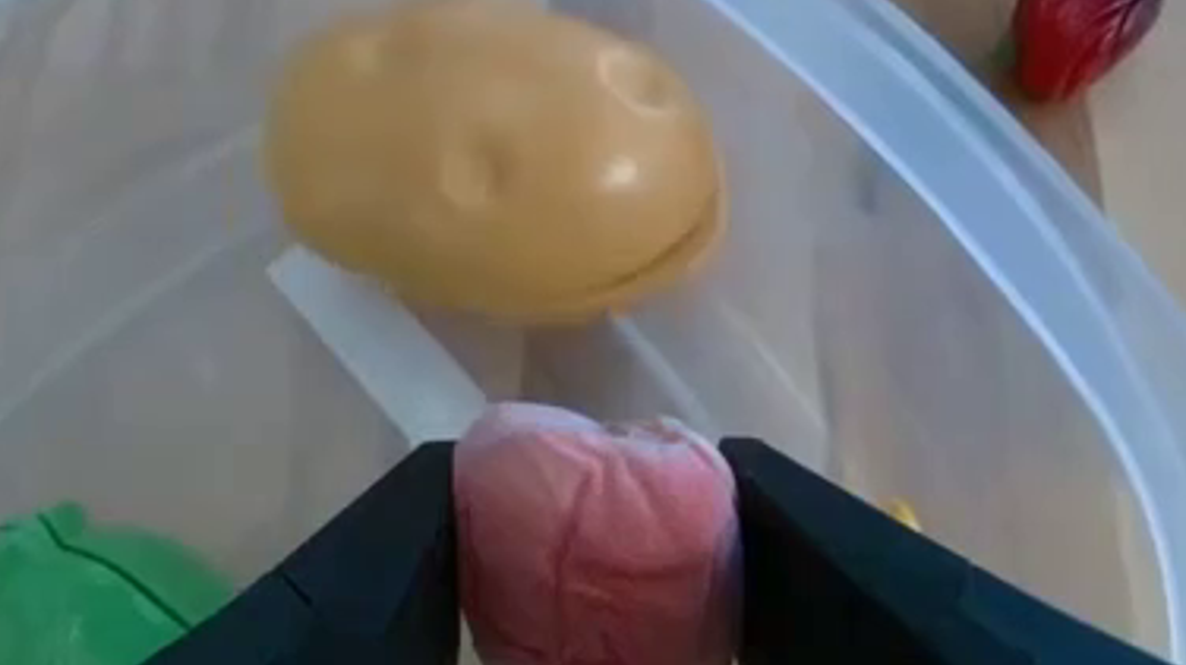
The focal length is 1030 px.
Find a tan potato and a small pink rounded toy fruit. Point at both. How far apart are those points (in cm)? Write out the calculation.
Tan potato: pixel (490, 149), depth ≈ 12.6 cm
Small pink rounded toy fruit: pixel (600, 578), depth ≈ 8.8 cm
Offset across the image ≈ 4.4 cm
Depth offset = 12.6 - 8.8 = 3.8 cm
Straight-line distance = √(offset across the image² + depth offset²) = √(4.4² + 3.8²) = 5.8 cm
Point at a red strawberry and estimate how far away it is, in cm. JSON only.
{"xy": [1086, 11], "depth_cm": 15.0}
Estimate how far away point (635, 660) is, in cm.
8.9
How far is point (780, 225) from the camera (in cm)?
15.4
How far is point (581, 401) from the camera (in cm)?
14.5
